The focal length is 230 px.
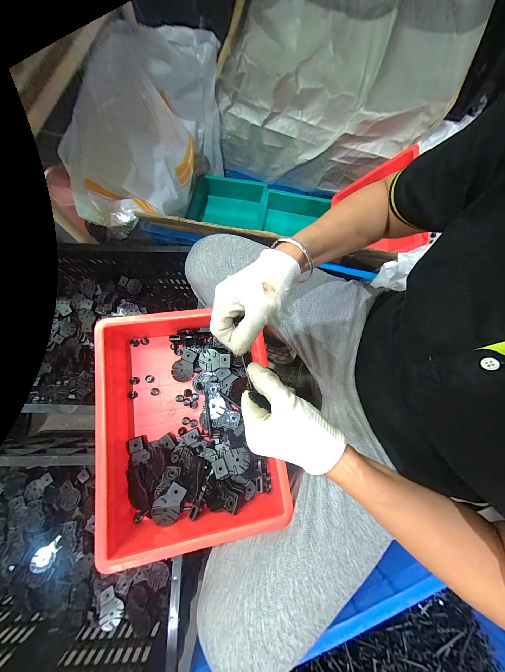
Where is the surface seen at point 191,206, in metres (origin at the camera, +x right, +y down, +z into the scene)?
(-0.233, -0.499, 0.870)

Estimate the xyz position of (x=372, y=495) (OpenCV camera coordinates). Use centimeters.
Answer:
(10.8, 14.3, 20.3)

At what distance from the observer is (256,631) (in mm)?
245

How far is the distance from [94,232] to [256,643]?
0.804 metres

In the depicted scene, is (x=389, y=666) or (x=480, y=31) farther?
(x=480, y=31)

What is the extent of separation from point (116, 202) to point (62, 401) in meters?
0.528

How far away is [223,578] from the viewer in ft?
0.931

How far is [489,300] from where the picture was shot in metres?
0.185

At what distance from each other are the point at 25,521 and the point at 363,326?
820 mm

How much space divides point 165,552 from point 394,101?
1.113m

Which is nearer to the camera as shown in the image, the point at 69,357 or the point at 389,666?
the point at 389,666

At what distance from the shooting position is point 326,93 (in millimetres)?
640

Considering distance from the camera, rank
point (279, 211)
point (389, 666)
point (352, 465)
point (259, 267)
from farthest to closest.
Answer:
point (279, 211) > point (389, 666) > point (259, 267) > point (352, 465)

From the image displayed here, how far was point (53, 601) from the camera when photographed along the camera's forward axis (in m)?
0.464

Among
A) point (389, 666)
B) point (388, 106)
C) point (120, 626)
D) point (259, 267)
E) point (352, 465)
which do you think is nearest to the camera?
point (352, 465)

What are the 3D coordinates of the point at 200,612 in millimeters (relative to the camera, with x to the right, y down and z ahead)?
(-63, 338, 276)

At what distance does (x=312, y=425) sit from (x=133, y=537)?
331 mm

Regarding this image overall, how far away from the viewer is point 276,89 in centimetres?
67.1

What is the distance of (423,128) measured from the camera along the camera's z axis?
633 millimetres

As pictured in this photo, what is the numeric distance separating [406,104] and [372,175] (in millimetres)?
170

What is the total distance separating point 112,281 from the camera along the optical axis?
0.615m

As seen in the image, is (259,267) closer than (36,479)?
Yes

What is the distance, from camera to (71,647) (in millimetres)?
406
